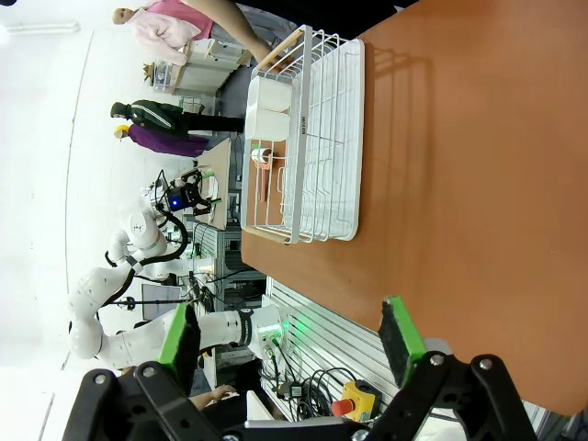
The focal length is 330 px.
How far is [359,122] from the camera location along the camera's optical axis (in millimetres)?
630

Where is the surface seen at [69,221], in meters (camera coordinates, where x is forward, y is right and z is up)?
(3.138, -2.527, 0.058)

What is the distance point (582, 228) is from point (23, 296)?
14.519 ft

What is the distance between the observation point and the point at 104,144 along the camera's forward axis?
3256mm

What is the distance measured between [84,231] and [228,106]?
2236 mm

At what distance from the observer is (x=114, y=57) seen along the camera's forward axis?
3.179 m

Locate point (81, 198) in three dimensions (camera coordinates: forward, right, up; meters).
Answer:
(3.187, -2.388, 0.315)

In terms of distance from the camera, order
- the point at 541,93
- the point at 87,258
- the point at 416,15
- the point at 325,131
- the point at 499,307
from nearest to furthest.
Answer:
1. the point at 541,93
2. the point at 499,307
3. the point at 416,15
4. the point at 325,131
5. the point at 87,258

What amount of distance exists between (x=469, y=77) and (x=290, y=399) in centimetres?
103.4

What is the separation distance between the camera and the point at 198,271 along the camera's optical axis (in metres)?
2.330

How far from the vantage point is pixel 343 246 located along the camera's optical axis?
0.686 meters

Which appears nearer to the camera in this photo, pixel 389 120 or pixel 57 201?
pixel 389 120

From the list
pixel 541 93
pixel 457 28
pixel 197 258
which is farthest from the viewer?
pixel 197 258

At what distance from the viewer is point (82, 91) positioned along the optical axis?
10.033ft

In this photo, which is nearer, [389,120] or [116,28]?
[389,120]

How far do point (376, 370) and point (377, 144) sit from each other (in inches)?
19.71

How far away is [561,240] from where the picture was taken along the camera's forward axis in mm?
288

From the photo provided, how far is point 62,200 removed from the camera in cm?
308.3

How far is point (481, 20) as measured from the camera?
36.0 cm

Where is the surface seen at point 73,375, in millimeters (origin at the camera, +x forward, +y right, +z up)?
(2842, -2440, -1640)

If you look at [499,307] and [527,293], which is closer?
[527,293]

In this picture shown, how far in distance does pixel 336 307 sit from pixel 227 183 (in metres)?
1.602

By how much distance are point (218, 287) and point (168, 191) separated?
55.84 inches
